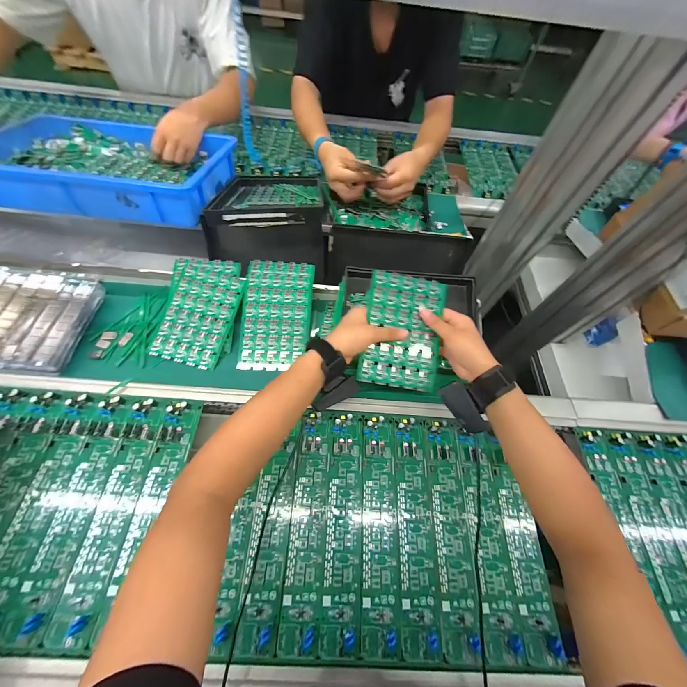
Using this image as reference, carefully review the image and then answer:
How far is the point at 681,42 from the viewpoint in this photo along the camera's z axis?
0.257 m

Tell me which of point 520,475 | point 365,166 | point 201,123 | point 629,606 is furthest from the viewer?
point 201,123

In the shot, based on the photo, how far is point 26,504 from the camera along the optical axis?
38.1 centimetres

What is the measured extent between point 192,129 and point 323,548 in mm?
829

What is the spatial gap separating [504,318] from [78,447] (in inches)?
39.28

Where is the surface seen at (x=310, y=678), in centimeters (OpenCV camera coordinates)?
(-3.6, 36.9, 32.6)

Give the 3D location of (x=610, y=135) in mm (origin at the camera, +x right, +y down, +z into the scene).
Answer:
(293, -228, 325)

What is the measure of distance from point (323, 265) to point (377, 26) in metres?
0.661

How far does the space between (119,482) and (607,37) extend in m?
0.805

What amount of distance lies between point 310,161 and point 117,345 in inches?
25.36

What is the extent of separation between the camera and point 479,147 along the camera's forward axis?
2.949ft

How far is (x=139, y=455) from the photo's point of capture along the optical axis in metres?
0.418

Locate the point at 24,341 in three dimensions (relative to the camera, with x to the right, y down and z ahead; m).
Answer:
(-0.476, -0.003, 0.442)

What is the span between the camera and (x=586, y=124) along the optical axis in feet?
1.146

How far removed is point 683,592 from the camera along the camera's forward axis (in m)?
0.386

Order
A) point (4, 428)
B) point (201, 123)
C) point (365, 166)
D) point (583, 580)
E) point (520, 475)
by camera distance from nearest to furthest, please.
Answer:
point (583, 580) < point (520, 475) < point (4, 428) < point (365, 166) < point (201, 123)

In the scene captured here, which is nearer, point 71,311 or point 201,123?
point 71,311

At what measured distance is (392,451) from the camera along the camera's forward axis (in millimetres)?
447

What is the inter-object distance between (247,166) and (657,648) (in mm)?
973

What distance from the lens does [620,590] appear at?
0.252 m

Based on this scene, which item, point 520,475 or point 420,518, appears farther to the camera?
point 420,518

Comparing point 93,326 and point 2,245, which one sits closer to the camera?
point 93,326

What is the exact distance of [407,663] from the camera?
13.21 inches
